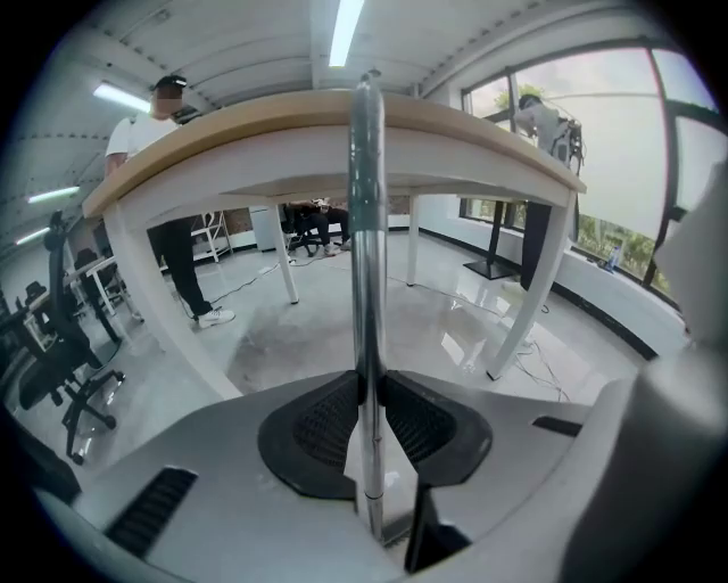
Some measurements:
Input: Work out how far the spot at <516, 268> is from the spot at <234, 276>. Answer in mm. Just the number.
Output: 3102
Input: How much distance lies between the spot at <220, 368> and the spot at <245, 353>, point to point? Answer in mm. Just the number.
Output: 136
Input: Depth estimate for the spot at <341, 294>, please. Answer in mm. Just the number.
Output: 1164
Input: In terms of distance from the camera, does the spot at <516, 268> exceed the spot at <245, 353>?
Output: yes
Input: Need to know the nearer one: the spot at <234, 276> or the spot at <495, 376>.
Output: spot at <495, 376>
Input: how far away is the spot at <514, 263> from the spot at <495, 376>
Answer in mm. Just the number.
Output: 1711
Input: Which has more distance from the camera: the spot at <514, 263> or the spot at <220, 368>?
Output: spot at <514, 263>
